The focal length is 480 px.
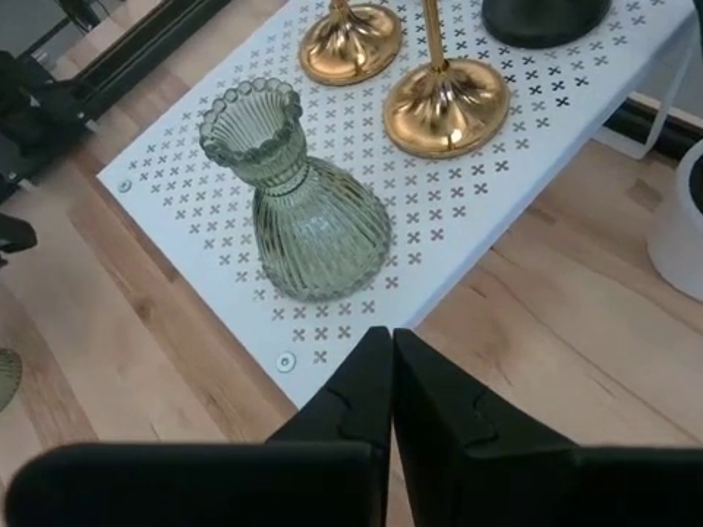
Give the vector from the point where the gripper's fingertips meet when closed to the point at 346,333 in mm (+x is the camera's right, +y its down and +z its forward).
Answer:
(-12, 13, 110)

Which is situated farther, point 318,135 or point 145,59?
point 145,59

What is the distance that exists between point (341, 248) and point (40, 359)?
0.403 m

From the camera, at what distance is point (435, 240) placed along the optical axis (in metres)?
0.228

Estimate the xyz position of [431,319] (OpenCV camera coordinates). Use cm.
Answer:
(6.2, 4.4, 37.4)

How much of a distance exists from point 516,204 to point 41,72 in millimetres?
649

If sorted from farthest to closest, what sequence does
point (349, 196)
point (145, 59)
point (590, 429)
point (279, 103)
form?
point (145, 59) > point (590, 429) > point (349, 196) > point (279, 103)

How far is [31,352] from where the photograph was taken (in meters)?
0.468

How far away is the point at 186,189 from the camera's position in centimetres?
28.8

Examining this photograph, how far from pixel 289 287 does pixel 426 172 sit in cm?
9.2

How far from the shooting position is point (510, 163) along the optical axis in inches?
9.22

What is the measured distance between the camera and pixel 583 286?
1.162 ft

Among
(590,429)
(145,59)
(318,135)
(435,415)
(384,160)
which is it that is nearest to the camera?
(435,415)

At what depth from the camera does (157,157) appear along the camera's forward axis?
0.307 meters

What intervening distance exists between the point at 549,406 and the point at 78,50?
29.96 inches

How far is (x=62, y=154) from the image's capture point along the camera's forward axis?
1.950 feet

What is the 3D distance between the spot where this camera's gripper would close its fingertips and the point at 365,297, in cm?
11.5

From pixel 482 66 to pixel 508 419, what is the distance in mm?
233

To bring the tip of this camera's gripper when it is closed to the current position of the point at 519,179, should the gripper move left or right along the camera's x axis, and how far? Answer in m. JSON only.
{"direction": "right", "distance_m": 0.070}

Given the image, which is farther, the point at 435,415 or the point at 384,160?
the point at 384,160

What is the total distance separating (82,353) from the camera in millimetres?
450

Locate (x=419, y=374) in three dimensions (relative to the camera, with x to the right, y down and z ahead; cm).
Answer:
(1.1, 1.8, 7.9)

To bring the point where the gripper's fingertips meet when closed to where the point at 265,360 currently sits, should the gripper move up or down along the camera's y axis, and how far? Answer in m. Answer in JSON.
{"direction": "down", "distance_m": 0.026}

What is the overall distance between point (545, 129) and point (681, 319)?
0.189 m

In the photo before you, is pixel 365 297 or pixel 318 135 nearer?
pixel 365 297

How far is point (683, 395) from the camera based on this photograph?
0.307m

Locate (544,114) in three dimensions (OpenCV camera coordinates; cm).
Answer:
(9.7, -7.5, 24.1)
